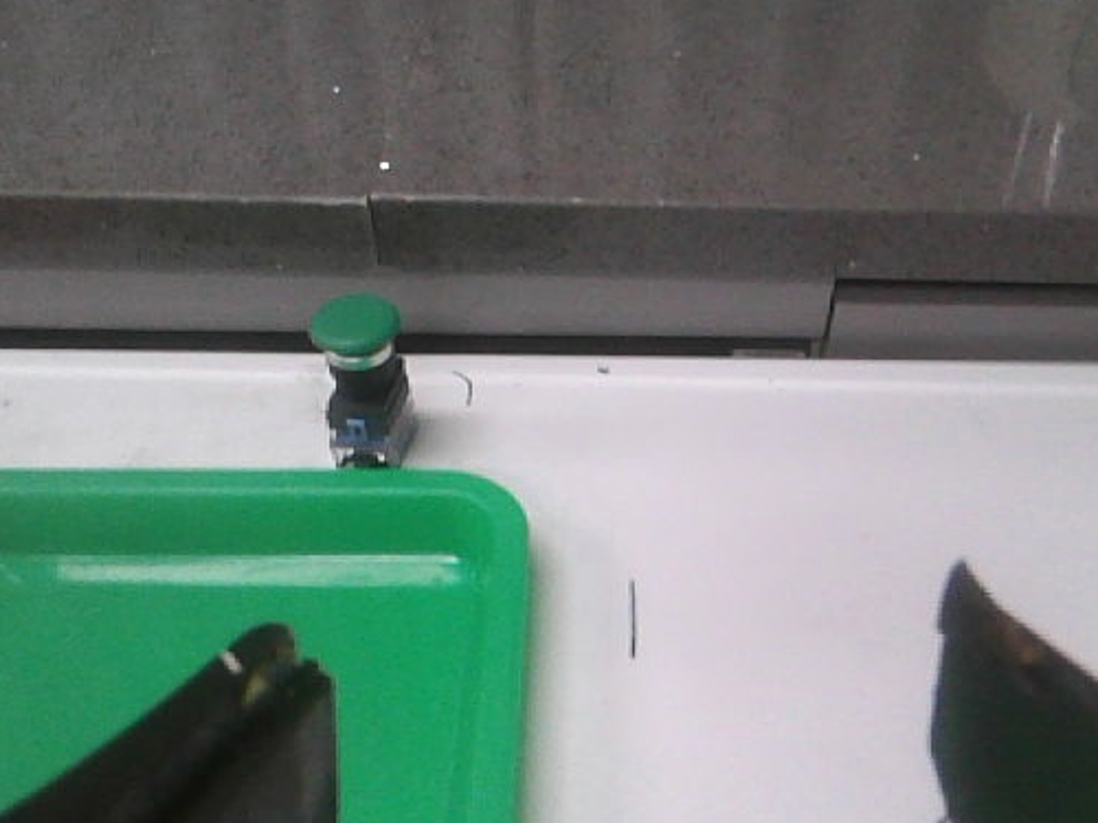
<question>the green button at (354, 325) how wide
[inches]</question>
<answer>Approximately 1.5 in.</answer>
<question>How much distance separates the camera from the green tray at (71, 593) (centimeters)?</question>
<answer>Its depth is about 44.4 cm.</answer>
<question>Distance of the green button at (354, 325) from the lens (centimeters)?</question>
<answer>That's 46.4 cm.</answer>
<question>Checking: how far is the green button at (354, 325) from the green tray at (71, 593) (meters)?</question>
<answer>Estimated: 0.157 m.</answer>
